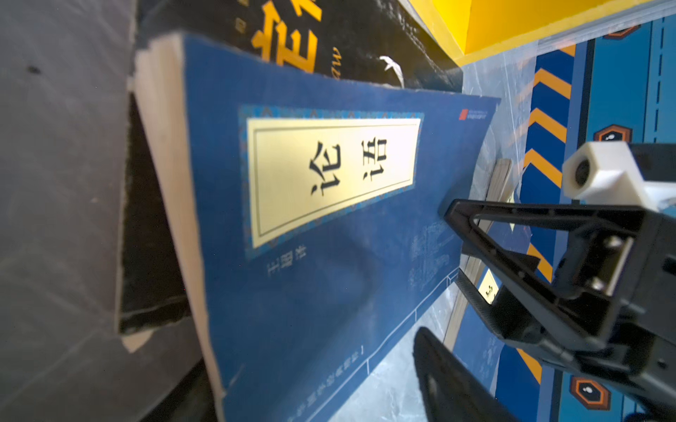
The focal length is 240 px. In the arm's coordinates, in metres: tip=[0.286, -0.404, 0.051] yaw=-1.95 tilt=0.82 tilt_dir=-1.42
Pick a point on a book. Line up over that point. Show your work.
Book: pixel (374, 46)
Where the gripper would land: (317, 336)
Gap right in the picture ≈ 0.045 m
Gap up in the picture ≈ 0.125 m
Picture right, in the arm's axes = (cos(yaw), sin(yaw)) = (cos(-1.95), sin(-1.95)) = (-0.370, -0.929)
Picture up, in the arm's axes = (-sin(yaw), cos(yaw)) = (0.929, -0.370)
Move = gap right · picture right + gap up · picture up = 0.045 · (-0.370, -0.929) + 0.125 · (0.929, -0.370) = (0.099, -0.088) m
New position = tip + move = (0.286, -0.404) + (0.099, -0.088) = (0.385, -0.492) m
Length of the move = √(0.099² + (-0.088)²) = 0.132 m
Lined up before the move (within 0.02 m)? 0.132 ≥ 0.02, so no
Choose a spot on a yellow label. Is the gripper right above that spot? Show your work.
Yellow label: pixel (322, 164)
Where the gripper would land: (317, 336)
Gap right in the picture ≈ -0.005 m, after correcting for the viewing angle (in raw pixels, the point is right of the landing spot)
Gap up in the picture ≈ 0.066 m
Picture right, in the arm's axes = (cos(yaw), sin(yaw)) = (cos(-1.95), sin(-1.95)) = (-0.370, -0.929)
Picture up, in the arm's axes = (-sin(yaw), cos(yaw)) = (0.929, -0.370)
Move = gap right · picture right + gap up · picture up = -0.005 · (-0.370, -0.929) + 0.066 · (0.929, -0.370) = (0.063, -0.020) m
New position = tip + move = (0.286, -0.404) + (0.063, -0.020) = (0.349, -0.424) m
Length of the move = √(0.063² + (-0.020)²) = 0.066 m
Lined up (within 0.02 m)? 0.066 ≥ 0.02, so no
